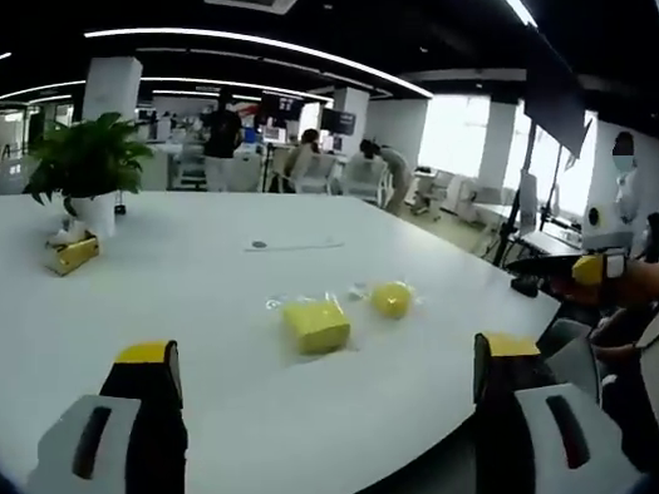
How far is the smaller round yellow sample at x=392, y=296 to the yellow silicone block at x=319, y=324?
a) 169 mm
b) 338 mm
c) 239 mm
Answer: a)
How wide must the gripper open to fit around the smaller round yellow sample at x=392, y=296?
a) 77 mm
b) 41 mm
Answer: a)
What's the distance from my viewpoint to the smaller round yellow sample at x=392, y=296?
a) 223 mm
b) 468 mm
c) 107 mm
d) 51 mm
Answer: b)
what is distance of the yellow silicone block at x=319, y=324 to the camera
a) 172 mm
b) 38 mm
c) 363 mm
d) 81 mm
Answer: c)
